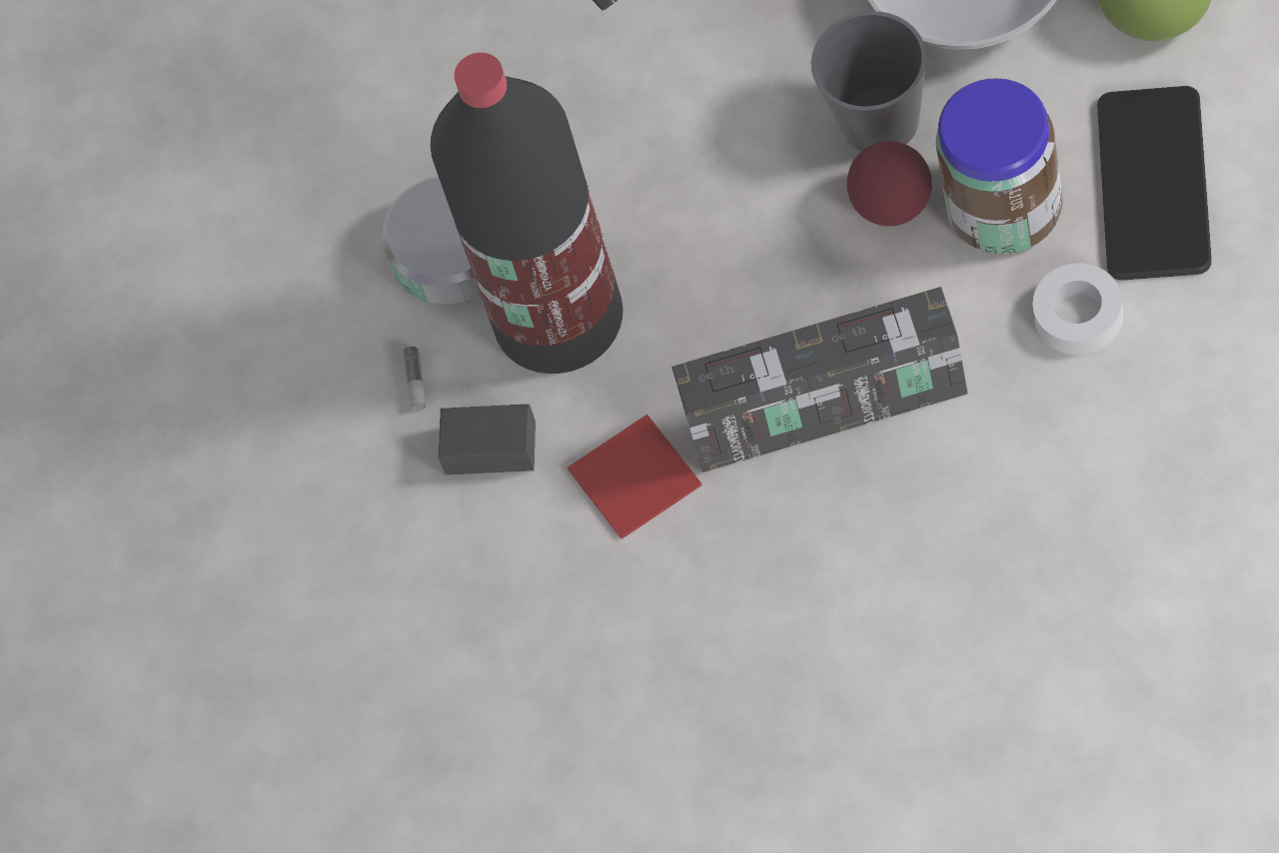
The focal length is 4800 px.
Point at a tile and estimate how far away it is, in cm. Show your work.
Location: (635, 476)
Opposite edges: (595, 503), (674, 449)
Span in pixels = √((674 − 595)² + (503 − 449)²) = 96 px
Physical span ≈ 6.3 cm
Distance = focal length × physical span ÷ span in pixels = 4800 × 6.3 ÷ 96 = 315.0 cm
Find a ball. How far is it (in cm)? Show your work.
Location: (888, 183)
Opposite edges: (859, 153), (918, 213)
Span in pixels = √((918 − 859)² + (213 − 153)²) = 84 px
Physical span ≈ 5.5 cm
Distance = focal length × physical span ÷ span in pixels = 4800 × 5.5 ÷ 84 = 314.3 cm
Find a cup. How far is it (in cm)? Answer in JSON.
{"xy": [871, 77], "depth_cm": 322.8}
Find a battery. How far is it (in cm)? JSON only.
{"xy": [414, 378], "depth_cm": 317.7}
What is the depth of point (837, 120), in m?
3.189
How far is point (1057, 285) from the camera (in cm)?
313.1
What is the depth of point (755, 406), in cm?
306.7
